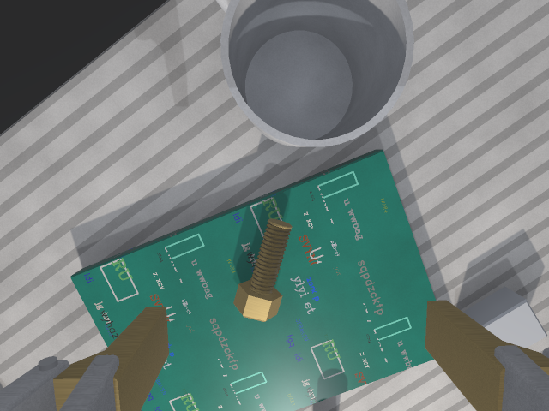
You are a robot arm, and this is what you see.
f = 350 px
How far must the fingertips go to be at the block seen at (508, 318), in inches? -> About 6.8 inches.
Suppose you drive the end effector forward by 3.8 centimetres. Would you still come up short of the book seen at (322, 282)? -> Yes
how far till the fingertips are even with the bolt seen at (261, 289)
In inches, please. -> Roughly 2.8 inches ahead of the tips.
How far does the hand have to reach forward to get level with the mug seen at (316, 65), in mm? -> About 101 millimetres, forward only.
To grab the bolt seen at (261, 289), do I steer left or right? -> Left for the bolt seen at (261, 289).
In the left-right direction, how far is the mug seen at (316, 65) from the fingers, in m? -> I'd say 0.019 metres right.
